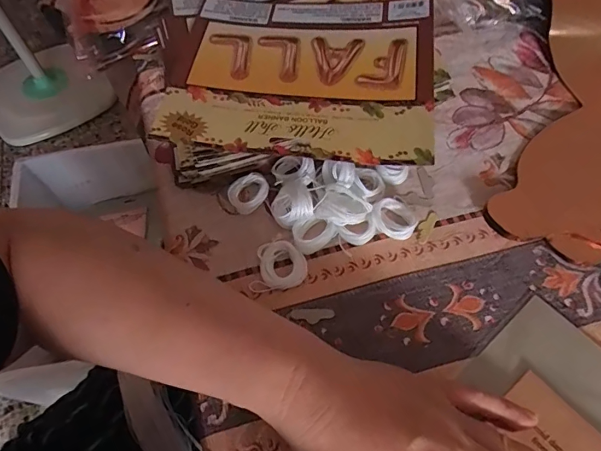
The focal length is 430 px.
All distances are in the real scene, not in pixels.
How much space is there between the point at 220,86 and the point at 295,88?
0.056m

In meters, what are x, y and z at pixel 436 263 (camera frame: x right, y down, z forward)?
(0.094, 0.026, 0.296)

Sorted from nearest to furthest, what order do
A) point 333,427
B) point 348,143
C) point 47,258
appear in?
point 333,427
point 47,258
point 348,143

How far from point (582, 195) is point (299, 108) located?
0.216 meters

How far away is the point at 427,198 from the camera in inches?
12.62

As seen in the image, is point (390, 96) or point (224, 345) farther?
point (390, 96)

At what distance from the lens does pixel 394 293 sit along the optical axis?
287 mm

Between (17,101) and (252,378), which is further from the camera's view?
(17,101)

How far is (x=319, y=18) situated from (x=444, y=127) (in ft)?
0.449

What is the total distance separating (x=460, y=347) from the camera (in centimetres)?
26.9

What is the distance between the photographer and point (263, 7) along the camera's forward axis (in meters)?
0.367

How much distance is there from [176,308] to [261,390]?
63mm

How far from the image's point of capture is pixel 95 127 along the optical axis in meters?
1.257

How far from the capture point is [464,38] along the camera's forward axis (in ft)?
1.307

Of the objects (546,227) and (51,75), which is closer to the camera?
(546,227)

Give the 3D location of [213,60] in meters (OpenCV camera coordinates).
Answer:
(-0.067, -0.127, 0.329)

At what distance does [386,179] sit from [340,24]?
136mm

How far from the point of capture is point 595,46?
37.5 cm

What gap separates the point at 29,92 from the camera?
126.9 centimetres

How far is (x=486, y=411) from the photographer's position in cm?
23.7

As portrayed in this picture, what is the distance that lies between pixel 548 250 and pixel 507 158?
8.1 centimetres

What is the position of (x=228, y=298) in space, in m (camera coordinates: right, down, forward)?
(-0.041, 0.042, 0.244)

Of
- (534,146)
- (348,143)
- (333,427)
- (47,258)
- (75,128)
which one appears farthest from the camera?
(75,128)
